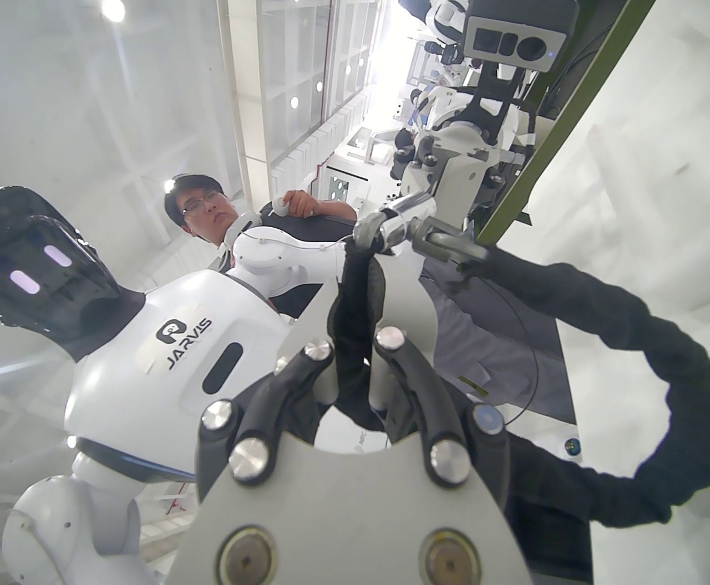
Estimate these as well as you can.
<question>Distance from camera to the point at column 243, row 24 minus distance to the cylinder located at column 402, row 216: what is it? (Unit: m) No need to be exact.</question>
<answer>I'd say 3.4m.</answer>
<question>Please compute the straight-line distance between the cylinder located at column 402, row 216 and the point at column 153, row 109. (Unit: m) No need to be exact.</question>
<answer>Approximately 4.2m.</answer>
<question>please estimate depth for the point at column 347, row 44
(Unit: m) No need to be exact.</question>
<answer>It's about 5.7m away.</answer>
<question>What distance separates the point at column 130, row 19 from the camera? (Unit: m) No need to be exact.</question>
<answer>It's about 2.3m away.</answer>
<question>What is the depth value of the point at column 153, row 109? (Unit: m) No need to be exact.</question>
<answer>I'd estimate 3.0m.</answer>
<question>At what distance from the camera does the point at column 107, row 16 appear? (Unit: m) No need to be exact.</question>
<answer>2.1m.</answer>
<question>closer one? the point at column 552, row 65 / the point at column 292, row 28</question>
<answer>Pretty sure it's the point at column 552, row 65.</answer>
<question>What distance separates the point at column 243, row 24 from the point at column 552, row 65? (Unit: m) No need to be exact.</question>
<answer>My estimate is 5.1m.</answer>
